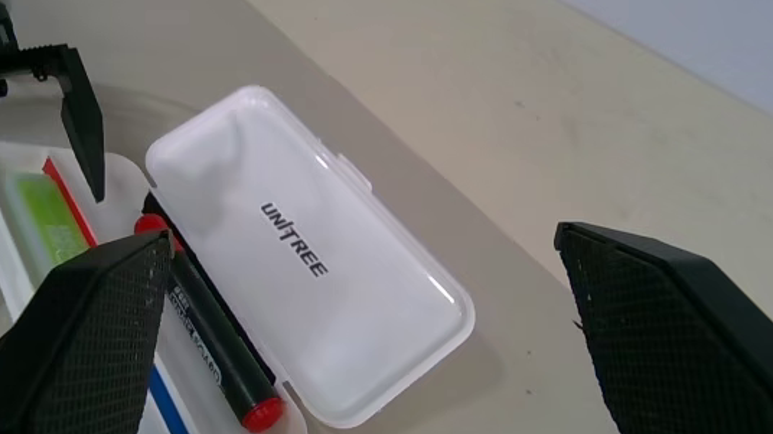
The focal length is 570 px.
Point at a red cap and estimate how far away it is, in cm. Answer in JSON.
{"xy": [266, 414], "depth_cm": 24.2}
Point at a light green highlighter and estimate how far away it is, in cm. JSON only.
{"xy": [51, 238], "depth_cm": 27.4}
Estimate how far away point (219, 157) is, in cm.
30.2
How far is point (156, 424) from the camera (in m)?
0.242
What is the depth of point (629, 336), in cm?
7.9
